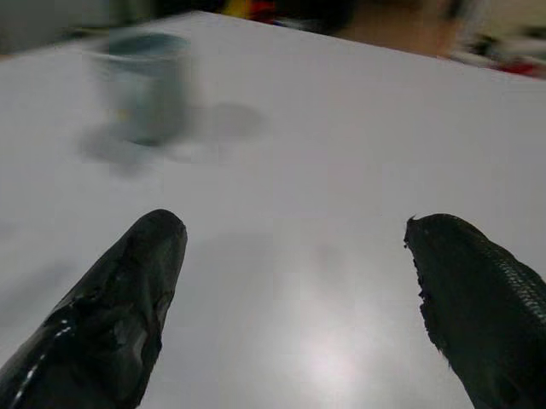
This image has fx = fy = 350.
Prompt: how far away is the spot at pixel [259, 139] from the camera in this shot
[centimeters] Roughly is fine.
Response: 33

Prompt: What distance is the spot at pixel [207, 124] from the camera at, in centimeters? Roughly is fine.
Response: 35

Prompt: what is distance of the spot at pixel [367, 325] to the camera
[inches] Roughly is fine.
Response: 7

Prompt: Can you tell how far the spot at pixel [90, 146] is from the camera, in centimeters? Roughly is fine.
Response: 32

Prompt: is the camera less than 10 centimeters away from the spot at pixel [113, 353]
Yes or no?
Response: yes

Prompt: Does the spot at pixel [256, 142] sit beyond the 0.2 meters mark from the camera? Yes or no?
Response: yes

